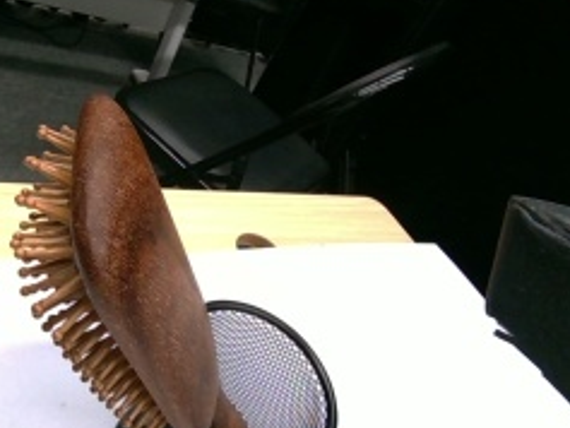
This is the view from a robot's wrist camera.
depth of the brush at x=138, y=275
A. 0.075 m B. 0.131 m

B

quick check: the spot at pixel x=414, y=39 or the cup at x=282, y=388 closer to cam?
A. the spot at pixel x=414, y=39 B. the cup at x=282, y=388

B

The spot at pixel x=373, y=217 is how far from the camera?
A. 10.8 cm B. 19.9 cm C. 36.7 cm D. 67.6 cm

D

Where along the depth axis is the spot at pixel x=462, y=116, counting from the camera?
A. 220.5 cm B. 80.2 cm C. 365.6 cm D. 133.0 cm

D

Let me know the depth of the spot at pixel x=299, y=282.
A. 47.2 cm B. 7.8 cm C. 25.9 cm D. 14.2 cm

A

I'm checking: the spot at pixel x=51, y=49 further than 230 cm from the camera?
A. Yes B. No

B

